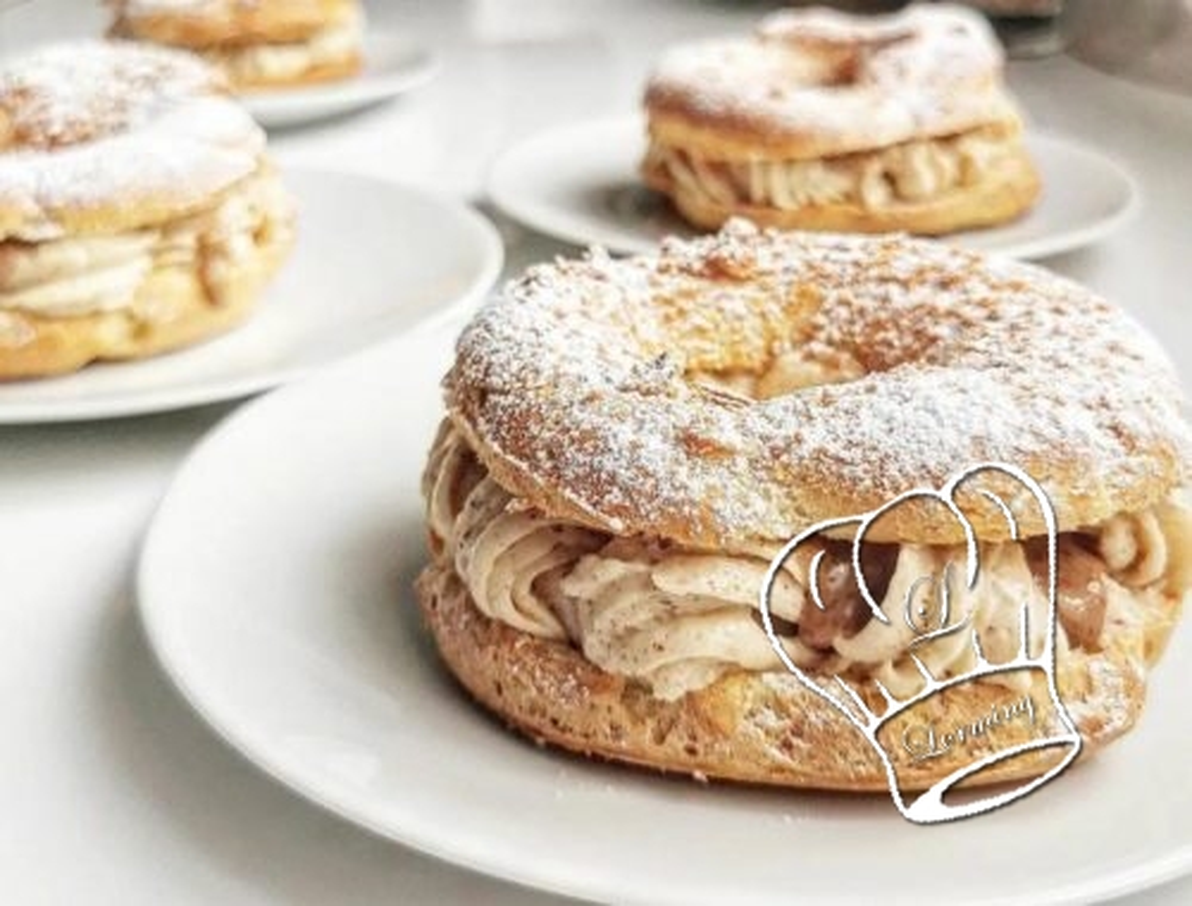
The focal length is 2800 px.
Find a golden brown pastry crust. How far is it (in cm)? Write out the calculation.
Location: (740, 704)
Edge pixels: (461, 683), (1119, 733)
Size in the image = √((1119 - 461)² + (733 - 683)²) = 660 px
Physical size ≈ 10.3 cm
Depth = focal length × physical size / size in the image = 2800 × 10.3 / 660 = 43.7 cm
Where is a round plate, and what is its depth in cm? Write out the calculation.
Location: (637, 218)
Edge pixels: (489, 184), (1133, 208)
Size in the image = √((1133 - 489)² + (208 - 184)²) = 644 px
Physical size ≈ 15.6 cm
Depth = focal length × physical size / size in the image = 2800 × 15.6 / 644 = 67.8 cm
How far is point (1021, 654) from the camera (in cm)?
43.7
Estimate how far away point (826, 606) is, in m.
0.434
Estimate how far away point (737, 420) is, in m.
0.441
